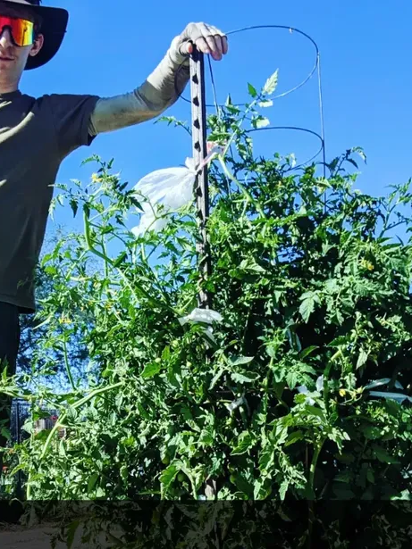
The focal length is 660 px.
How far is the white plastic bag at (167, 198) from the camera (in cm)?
161.5
